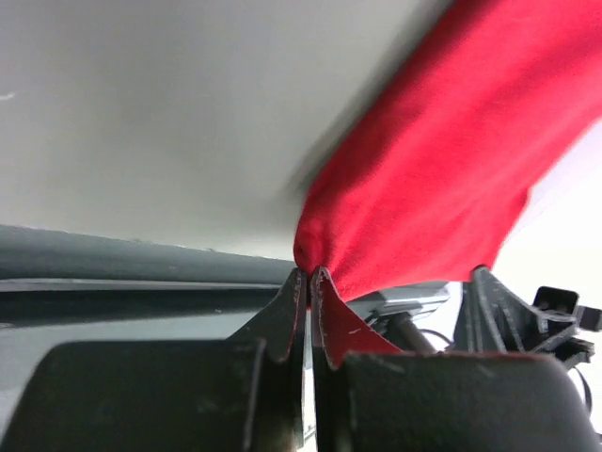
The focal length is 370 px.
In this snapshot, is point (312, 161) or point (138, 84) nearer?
point (138, 84)

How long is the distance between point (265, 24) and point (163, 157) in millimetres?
44

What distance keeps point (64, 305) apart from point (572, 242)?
29.17 inches

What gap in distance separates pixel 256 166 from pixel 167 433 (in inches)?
4.06

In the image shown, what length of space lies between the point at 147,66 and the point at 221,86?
1.9 cm

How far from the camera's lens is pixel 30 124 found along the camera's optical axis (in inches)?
2.96

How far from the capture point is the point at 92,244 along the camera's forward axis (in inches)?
4.52

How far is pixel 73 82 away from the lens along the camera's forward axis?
0.07 meters

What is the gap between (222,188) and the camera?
124mm

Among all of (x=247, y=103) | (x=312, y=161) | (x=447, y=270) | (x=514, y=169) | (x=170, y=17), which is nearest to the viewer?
(x=170, y=17)

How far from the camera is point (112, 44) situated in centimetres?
7.3

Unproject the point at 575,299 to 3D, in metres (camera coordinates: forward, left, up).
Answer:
(0.361, -0.268, -0.073)

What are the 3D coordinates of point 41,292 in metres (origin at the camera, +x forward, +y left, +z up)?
(0.119, 0.086, -0.021)

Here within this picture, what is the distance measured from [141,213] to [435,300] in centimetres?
61.4

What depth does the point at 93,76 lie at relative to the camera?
7.5 centimetres

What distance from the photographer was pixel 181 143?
100mm

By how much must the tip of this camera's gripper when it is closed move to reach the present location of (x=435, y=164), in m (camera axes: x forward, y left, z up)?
(0.016, -0.057, 0.047)

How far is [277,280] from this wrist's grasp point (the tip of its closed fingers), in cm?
7.2

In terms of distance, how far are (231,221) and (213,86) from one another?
5.9cm

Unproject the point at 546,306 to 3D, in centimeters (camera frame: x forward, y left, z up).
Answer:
(36.7, -24.3, -8.1)

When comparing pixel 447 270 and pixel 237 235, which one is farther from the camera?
pixel 447 270

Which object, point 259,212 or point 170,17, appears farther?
point 259,212

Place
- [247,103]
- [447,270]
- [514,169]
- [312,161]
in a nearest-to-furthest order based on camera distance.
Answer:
[247,103] < [312,161] < [514,169] < [447,270]

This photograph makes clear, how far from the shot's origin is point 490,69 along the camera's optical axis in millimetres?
145

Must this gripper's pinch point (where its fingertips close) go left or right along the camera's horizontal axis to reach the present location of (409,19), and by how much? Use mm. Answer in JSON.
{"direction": "right", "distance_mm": 31}

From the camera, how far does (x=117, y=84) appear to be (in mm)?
79

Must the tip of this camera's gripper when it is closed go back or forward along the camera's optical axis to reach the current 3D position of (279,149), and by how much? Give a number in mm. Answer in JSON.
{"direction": "back", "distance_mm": 24}
